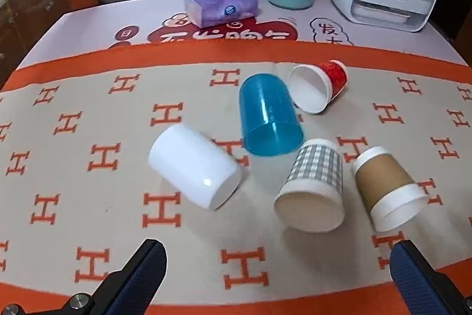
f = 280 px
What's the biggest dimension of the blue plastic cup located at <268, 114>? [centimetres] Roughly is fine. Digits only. 11
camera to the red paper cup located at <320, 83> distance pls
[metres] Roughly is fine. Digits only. 0.38
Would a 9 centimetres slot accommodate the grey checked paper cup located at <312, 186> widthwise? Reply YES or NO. YES
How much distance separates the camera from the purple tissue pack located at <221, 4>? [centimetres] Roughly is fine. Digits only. 50
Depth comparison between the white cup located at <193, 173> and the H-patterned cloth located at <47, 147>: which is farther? H-patterned cloth
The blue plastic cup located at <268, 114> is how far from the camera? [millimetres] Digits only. 324
